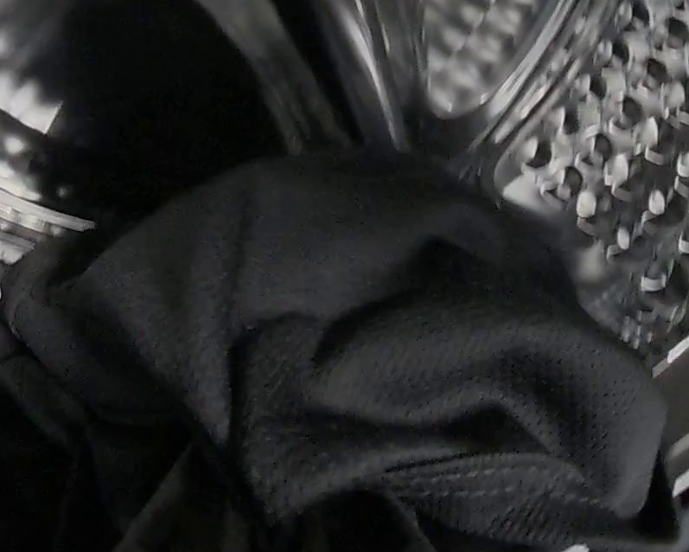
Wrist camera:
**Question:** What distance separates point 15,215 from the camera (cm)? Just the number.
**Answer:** 21.8

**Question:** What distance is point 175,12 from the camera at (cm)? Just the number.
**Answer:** 16.5

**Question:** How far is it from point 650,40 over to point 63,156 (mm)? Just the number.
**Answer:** 359

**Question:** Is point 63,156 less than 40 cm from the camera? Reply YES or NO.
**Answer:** YES

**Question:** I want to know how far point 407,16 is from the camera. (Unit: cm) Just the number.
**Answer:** 20.8

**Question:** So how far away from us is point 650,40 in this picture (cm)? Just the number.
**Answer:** 22.8

